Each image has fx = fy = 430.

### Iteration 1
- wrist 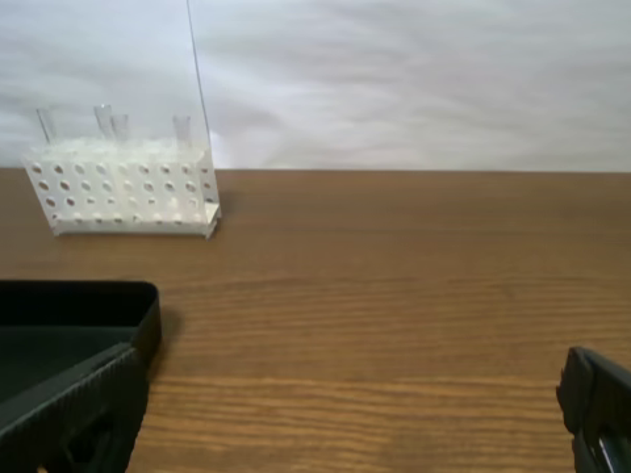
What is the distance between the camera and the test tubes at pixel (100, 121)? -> About 50.7 centimetres from the camera.
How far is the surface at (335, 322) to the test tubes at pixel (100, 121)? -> Straight line: 35.8 centimetres.

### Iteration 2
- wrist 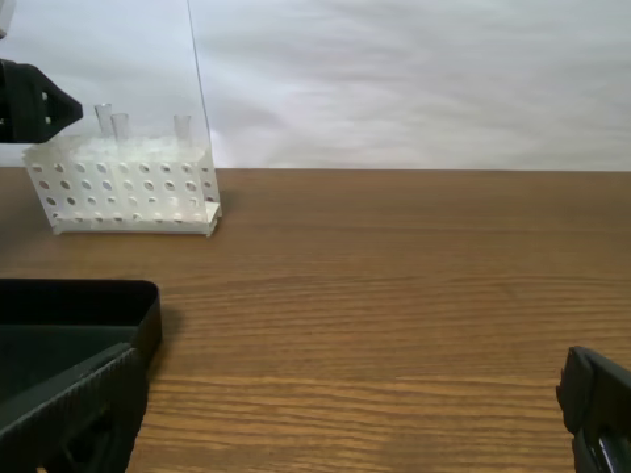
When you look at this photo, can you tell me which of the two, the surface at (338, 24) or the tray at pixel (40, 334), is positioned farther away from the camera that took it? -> The surface at (338, 24) is the farther one.
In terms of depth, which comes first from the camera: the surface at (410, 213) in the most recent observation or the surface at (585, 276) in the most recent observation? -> The surface at (585, 276) in the most recent observation is the nearer one.

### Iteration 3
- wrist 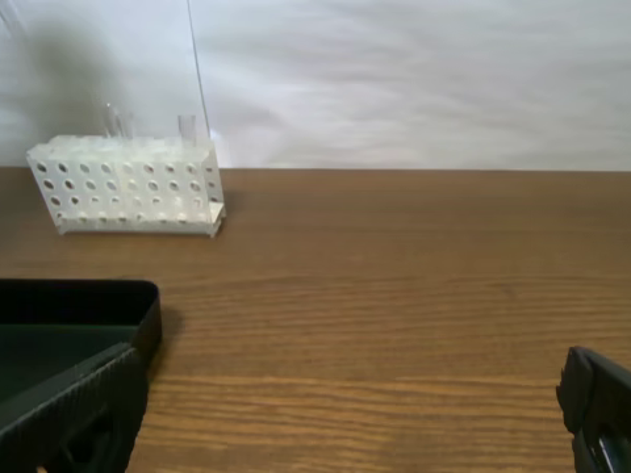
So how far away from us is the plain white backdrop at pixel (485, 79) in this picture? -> 55.7 centimetres or so.

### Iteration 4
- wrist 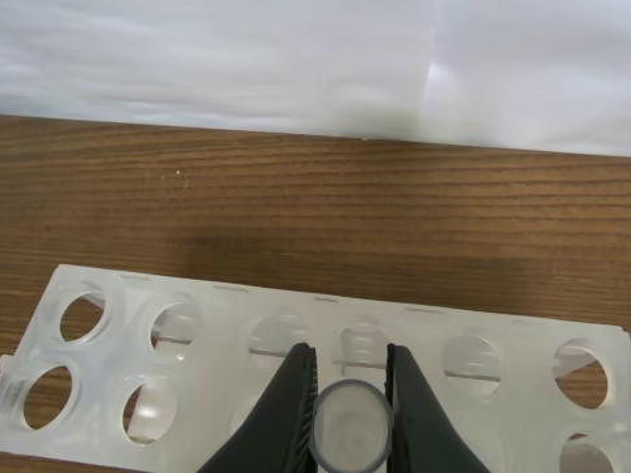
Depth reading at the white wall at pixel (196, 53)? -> The white wall at pixel (196, 53) sits about 24.5 centimetres away.
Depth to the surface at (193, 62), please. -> It's about 25.1 centimetres away.
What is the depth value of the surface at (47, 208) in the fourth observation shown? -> Estimated at 28.1 centimetres.

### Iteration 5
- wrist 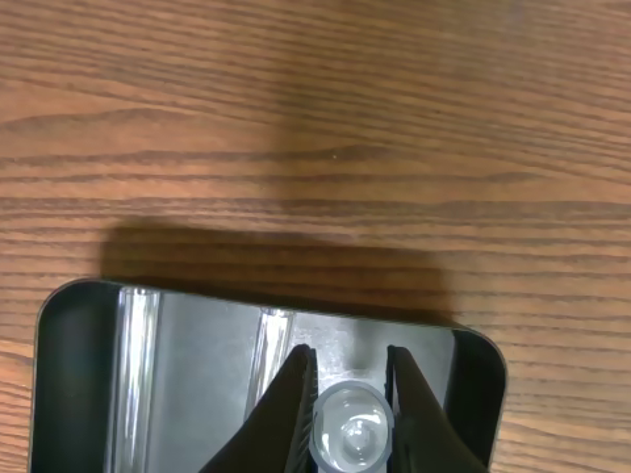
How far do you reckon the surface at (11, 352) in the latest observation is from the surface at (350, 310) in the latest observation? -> About 17.1 centimetres apart.
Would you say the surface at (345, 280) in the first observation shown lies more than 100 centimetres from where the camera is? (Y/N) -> N
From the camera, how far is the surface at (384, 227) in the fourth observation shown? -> That's 24.7 centimetres.
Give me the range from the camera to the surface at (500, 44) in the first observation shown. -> 53.2 centimetres.
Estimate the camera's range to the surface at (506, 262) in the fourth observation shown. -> I'd say 23.2 centimetres.
